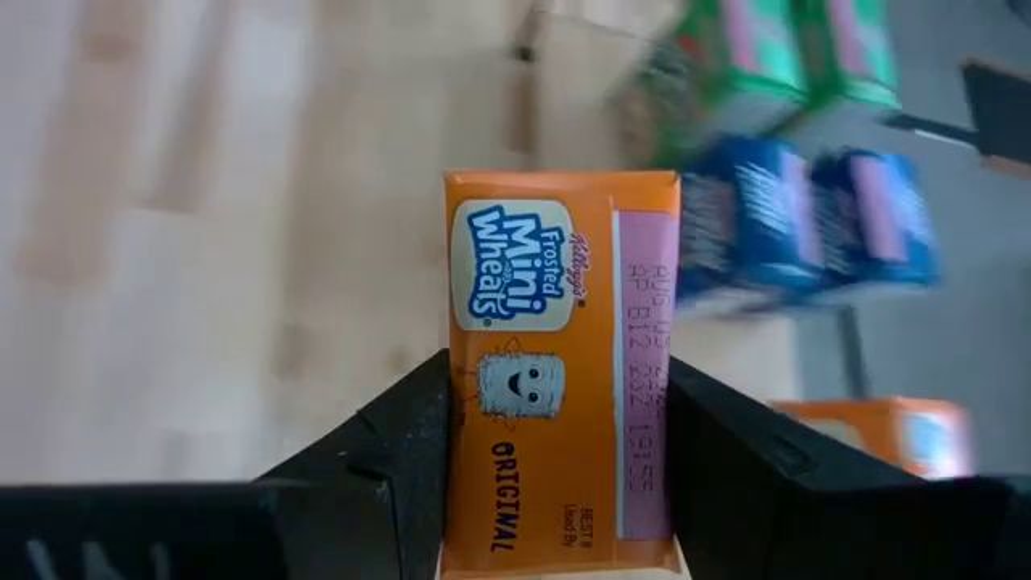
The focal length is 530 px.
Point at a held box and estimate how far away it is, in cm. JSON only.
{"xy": [561, 371], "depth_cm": 8.5}
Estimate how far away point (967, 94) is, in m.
2.04
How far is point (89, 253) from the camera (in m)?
0.29
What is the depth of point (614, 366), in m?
0.09
